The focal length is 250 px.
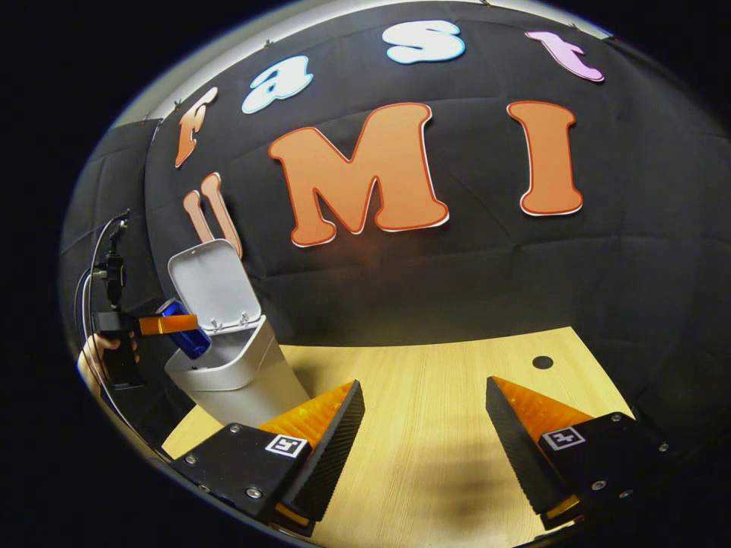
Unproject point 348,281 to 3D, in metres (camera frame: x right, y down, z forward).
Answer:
(-0.036, 0.018, 0.531)

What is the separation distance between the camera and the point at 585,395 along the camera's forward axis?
0.808 feet

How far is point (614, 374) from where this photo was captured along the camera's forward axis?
0.366 meters

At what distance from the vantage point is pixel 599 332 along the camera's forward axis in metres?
0.383

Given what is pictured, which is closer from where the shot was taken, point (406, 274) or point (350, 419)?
point (350, 419)

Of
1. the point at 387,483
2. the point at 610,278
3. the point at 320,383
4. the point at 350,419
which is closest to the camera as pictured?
the point at 350,419

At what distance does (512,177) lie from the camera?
331 mm

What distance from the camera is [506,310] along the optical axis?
1.488 ft

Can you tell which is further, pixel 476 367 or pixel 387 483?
pixel 476 367

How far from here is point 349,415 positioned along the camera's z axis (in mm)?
104

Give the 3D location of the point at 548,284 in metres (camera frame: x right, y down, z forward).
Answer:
(0.353, 0.014, 0.394)

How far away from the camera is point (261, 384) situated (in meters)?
0.300

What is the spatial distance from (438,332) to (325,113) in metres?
0.562

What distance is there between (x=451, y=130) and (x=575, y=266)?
362 mm

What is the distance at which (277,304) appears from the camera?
629 mm

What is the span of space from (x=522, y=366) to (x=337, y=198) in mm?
506

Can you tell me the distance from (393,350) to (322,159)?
0.499m
